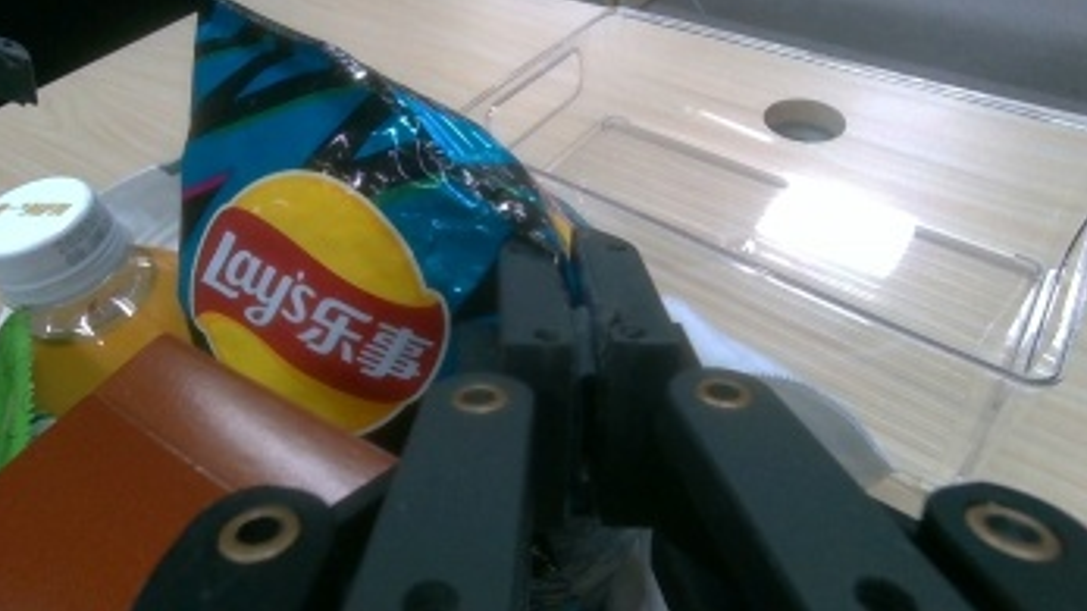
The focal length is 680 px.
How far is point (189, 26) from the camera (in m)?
0.624
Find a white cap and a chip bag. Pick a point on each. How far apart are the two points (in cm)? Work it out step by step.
White cap: at (45, 239), depth ≈ 15.5 cm
Chip bag: at (361, 198), depth ≈ 11.7 cm
Offset in the image plane ≈ 8.1 cm
Depth offset = 15.5 − 11.7 = 3.8 cm
Distance = √(offset in the image plane² + depth offset²) = √(8.1² + 3.8²) = 8.9 cm
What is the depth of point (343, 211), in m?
0.118
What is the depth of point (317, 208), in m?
0.121
